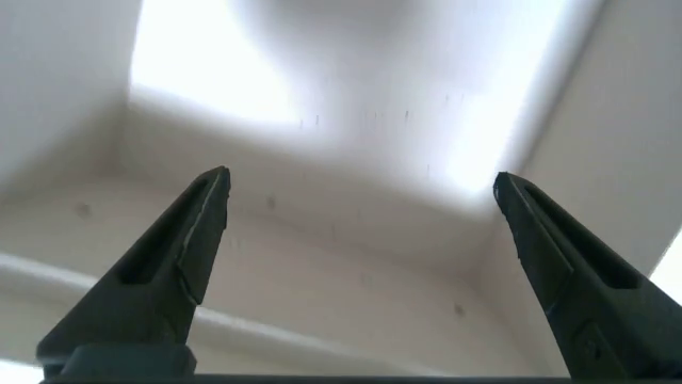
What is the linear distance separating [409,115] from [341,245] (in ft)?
0.416

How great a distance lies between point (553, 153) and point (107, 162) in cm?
34.6

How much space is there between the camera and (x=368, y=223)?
0.314 m

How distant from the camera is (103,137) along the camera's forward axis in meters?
0.265

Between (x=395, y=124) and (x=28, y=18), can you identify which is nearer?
(x=28, y=18)

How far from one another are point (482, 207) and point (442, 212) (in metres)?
0.034

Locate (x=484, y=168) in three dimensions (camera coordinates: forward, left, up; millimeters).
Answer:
(299, -124, 19)

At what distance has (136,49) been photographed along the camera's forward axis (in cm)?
26.9

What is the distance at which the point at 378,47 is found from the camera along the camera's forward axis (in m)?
0.270

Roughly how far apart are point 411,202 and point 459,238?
0.059 meters

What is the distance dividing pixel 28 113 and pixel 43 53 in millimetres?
34

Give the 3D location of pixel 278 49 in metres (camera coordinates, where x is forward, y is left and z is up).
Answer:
(0.271, 0.048, 0.110)

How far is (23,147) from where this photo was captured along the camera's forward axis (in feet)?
0.648

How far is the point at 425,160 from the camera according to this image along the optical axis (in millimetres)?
298

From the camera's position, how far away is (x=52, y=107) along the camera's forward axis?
20.8cm

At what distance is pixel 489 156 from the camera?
0.296m

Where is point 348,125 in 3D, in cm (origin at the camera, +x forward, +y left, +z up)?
(28.9, -0.7, 5.4)

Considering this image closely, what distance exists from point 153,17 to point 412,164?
235mm

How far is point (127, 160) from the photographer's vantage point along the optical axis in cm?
29.1

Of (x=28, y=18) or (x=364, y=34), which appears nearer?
(x=28, y=18)

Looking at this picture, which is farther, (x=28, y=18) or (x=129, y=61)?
(x=129, y=61)
